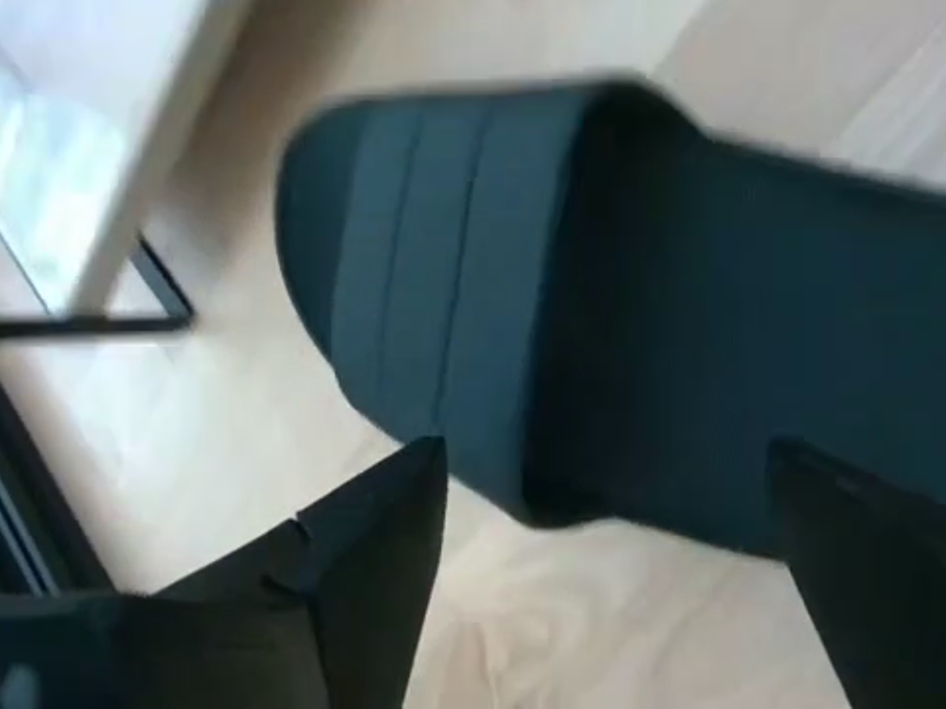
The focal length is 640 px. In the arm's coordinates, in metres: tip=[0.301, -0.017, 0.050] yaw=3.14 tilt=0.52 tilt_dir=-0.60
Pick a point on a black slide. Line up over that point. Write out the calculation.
Black slide: pixel (712, 355)
Spot straight below the gripper: (682, 430)
Offset right in the image ≈ 0.007 m
Offset up in the image ≈ 0.018 m
Image right, in the arm's axes = (cos(yaw), sin(yaw)) = (cos(3.14), sin(3.14)) = (-1.000, 0.002)
Image up, in the arm's axes = (-sin(yaw), cos(yaw)) = (-0.002, -1.000)
Move = offset right × image right + offset up × image up = 0.007 × (-1.000, 0.002) + 0.018 × (-0.002, -1.000) = (-0.007, -0.018) m
Goal = tip + move = (0.301, -0.017) + (-0.007, -0.018) = (0.294, -0.035) m
Length of the move = √((-0.007)² + (-0.018)²) = 0.019 m
Lined up to begin with (within 0.02 m)? 0.019 < 0.02, so yes
